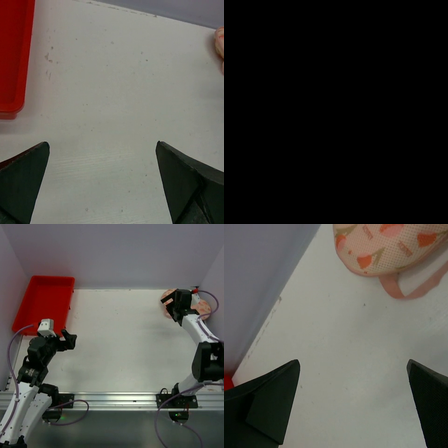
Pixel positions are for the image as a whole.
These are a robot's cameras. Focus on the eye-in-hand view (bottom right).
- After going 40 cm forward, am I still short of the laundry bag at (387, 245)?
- no
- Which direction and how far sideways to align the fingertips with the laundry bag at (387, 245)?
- 4.5 cm to the right
